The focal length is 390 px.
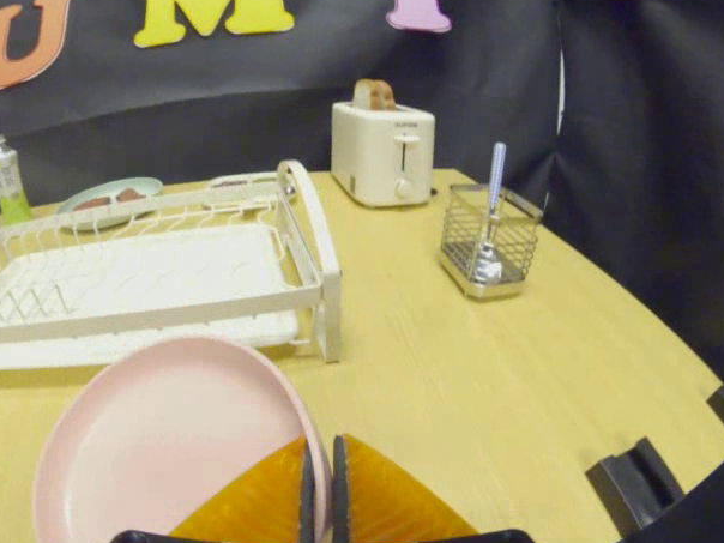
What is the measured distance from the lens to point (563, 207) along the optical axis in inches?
38.12

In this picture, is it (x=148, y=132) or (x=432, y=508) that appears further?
(x=148, y=132)

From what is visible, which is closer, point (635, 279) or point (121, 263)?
point (121, 263)

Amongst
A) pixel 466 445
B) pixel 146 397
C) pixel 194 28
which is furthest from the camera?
pixel 194 28

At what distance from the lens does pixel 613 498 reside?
15.9 cm

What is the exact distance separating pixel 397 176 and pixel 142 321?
17.51 inches

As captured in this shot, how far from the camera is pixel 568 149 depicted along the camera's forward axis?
0.897 meters

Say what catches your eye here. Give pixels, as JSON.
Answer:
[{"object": "wire basket", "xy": [493, 243]}]

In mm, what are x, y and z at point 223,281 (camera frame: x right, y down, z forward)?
(-149, 11, 400)

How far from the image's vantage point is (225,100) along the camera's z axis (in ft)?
2.318

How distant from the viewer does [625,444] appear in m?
0.211

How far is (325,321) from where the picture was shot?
0.287m

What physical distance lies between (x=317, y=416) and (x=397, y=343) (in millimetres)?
113

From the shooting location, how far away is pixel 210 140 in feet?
2.439

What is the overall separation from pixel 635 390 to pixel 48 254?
0.730 metres

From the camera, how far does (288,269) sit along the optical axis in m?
0.432

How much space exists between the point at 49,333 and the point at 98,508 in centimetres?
15.6

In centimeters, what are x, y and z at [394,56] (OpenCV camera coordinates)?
(8.6, -55.8, 74.5)
